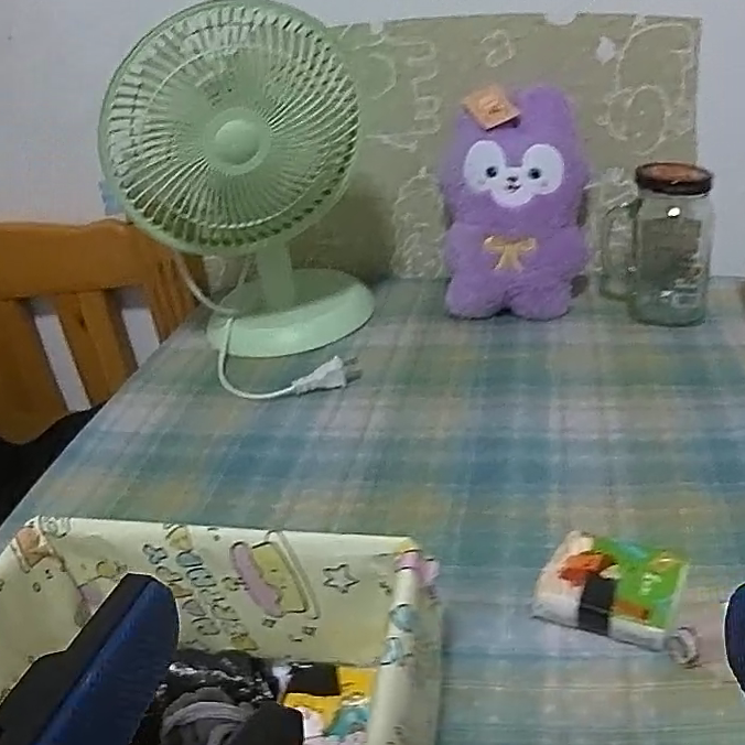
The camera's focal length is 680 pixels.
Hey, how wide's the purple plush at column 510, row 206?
Around 13.4 centimetres
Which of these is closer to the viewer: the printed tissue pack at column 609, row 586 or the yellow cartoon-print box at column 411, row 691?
The yellow cartoon-print box
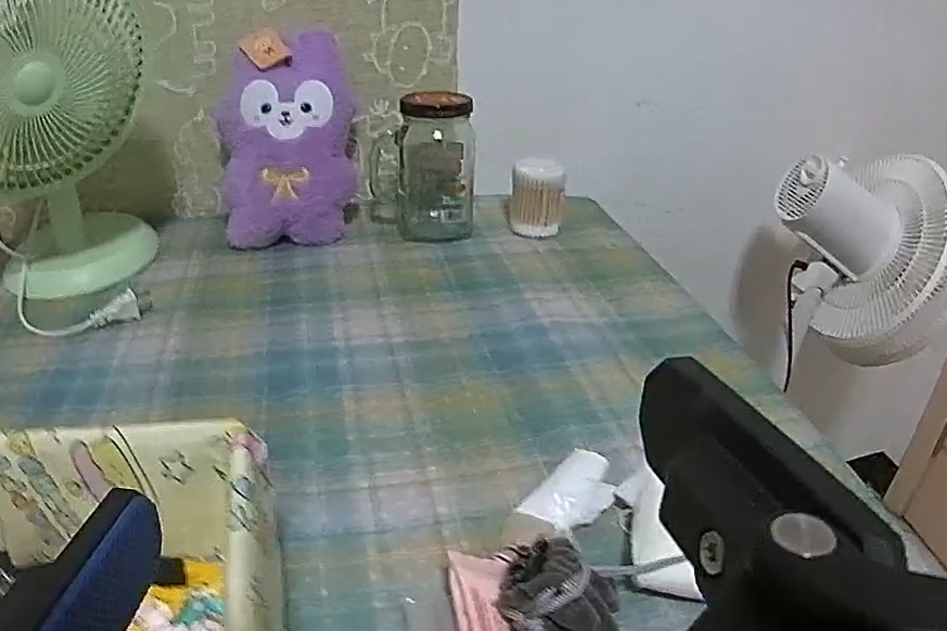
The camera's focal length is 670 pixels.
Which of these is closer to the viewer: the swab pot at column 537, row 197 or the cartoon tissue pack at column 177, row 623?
The cartoon tissue pack
